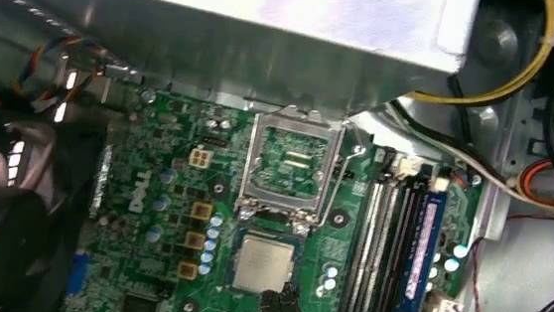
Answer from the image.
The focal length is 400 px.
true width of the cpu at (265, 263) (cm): 3.3
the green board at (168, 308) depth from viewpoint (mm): 240
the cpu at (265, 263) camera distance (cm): 23.5
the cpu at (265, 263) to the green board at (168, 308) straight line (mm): 66
